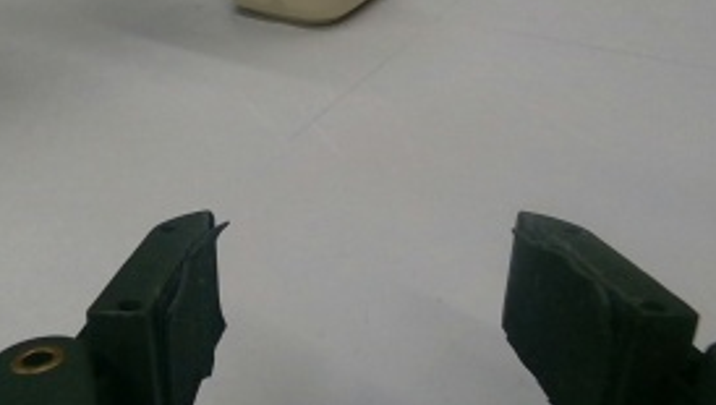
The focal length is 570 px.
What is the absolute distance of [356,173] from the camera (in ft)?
0.685

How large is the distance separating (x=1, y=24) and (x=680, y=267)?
370 millimetres

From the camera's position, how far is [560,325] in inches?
3.41

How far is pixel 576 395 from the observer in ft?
0.270

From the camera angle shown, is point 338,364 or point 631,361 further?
point 338,364

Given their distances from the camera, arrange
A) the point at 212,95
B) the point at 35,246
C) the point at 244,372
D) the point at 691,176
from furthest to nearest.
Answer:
the point at 212,95, the point at 691,176, the point at 35,246, the point at 244,372

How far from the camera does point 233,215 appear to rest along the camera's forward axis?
0.631 feet

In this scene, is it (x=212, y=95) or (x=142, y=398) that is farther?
(x=212, y=95)

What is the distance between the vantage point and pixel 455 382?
141 millimetres

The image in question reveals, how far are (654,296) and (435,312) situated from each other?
3.42 inches

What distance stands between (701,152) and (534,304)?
15.6cm

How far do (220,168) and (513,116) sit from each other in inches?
4.65

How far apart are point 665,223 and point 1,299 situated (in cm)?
20.8

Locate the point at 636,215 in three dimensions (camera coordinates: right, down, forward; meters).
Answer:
(0.089, 0.005, 0.188)

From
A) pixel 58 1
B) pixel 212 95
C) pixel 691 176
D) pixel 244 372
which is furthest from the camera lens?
pixel 58 1

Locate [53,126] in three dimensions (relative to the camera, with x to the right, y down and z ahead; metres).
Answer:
(-0.133, -0.033, 0.241)

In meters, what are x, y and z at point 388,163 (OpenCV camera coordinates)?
(0.011, -0.014, 0.213)

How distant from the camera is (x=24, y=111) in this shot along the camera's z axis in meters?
0.252

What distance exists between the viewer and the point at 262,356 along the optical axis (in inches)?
5.81

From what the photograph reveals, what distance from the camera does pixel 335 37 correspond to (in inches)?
11.74

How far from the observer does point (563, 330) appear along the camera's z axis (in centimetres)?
8.6

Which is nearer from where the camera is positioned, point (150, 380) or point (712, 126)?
point (150, 380)

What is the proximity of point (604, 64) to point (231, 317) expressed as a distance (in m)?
0.206
